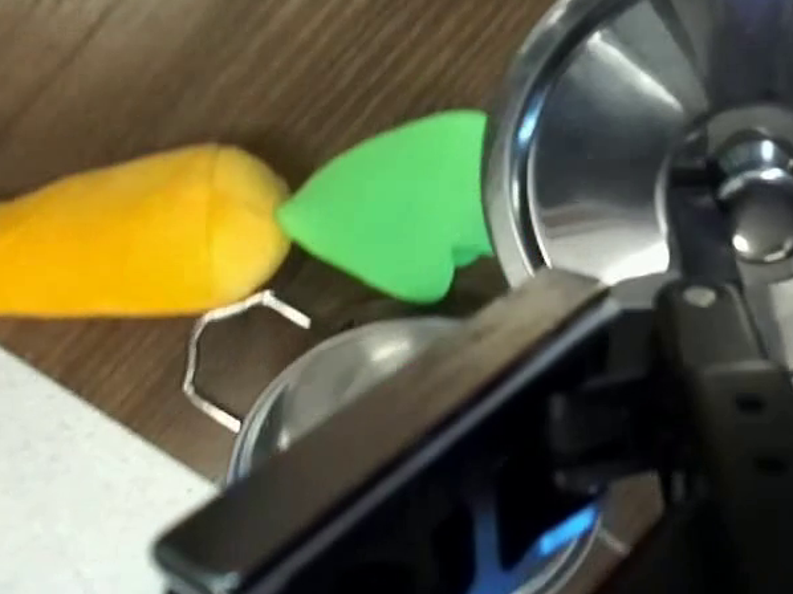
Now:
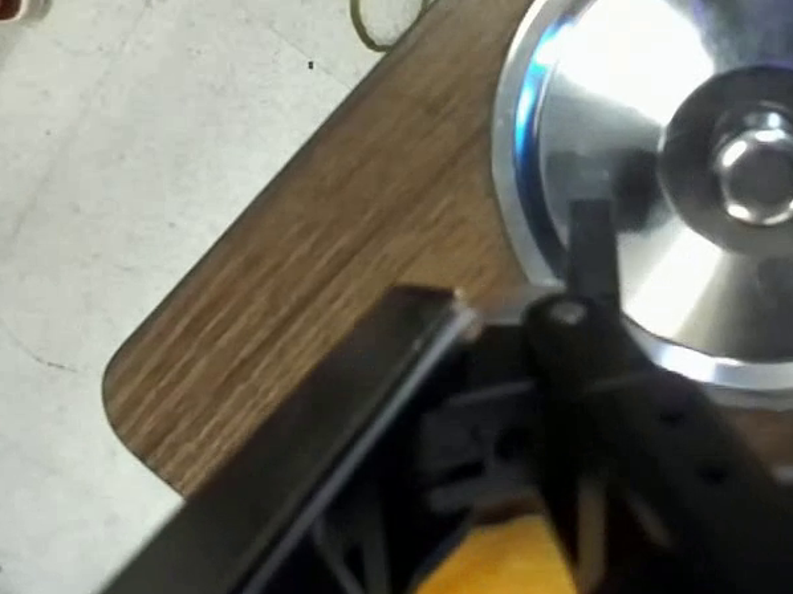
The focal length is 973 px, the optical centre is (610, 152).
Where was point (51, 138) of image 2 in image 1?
out of view
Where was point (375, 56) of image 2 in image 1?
out of view
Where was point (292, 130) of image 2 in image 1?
out of view
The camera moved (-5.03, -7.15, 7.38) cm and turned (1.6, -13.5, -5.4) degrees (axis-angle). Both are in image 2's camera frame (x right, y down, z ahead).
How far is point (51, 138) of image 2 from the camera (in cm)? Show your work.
Match in image 1: out of view, so can't triangulate
Estimated depth: about 100.1 cm
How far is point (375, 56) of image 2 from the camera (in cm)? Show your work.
Match in image 1: out of view, so can't triangulate
Estimated depth: about 92.2 cm
